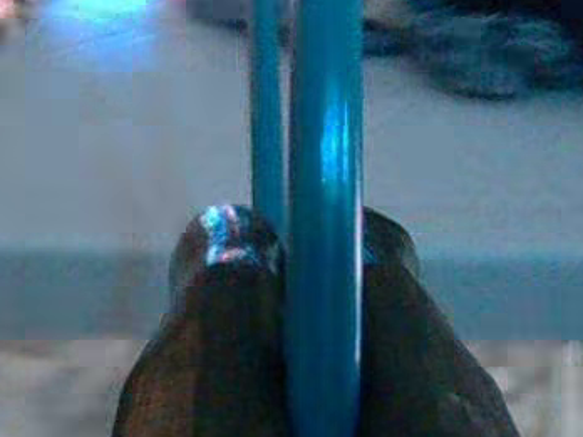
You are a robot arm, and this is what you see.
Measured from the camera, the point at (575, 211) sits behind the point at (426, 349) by 23.4 cm.
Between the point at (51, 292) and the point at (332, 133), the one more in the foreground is the point at (332, 133).
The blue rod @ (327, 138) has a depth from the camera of 6.4 cm.
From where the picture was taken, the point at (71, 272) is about 25.9 cm away.
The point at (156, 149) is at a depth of 31.9 cm.
